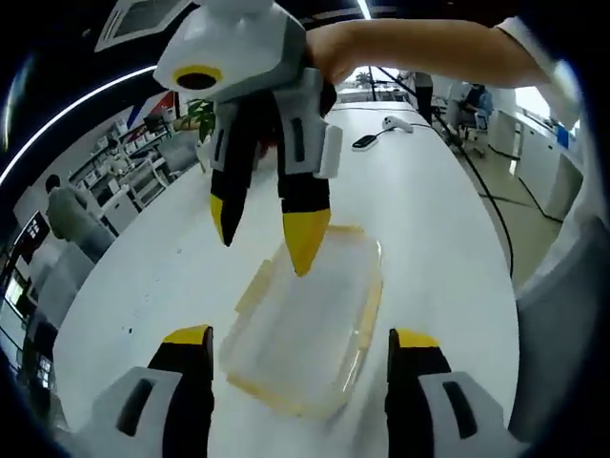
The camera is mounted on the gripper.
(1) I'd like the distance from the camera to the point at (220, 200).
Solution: 15.3 cm
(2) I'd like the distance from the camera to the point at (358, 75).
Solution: 285.1 cm
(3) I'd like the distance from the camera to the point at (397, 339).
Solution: 9.3 cm
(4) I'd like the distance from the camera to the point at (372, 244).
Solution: 27.6 cm
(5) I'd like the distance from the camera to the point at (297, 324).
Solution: 21.8 cm
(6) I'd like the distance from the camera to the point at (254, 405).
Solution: 15.4 cm
